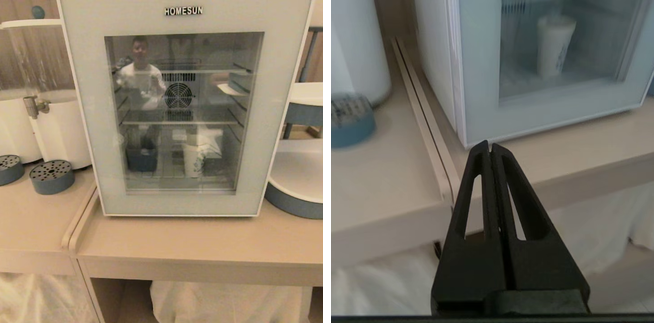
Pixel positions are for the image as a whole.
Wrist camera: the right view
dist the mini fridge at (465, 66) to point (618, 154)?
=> 30.5 cm
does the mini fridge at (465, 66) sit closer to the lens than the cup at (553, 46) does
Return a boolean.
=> true
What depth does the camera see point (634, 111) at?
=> 63.2 cm
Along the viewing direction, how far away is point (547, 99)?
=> 51.4 cm
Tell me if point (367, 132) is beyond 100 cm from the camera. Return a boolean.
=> false
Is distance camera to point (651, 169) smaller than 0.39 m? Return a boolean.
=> false
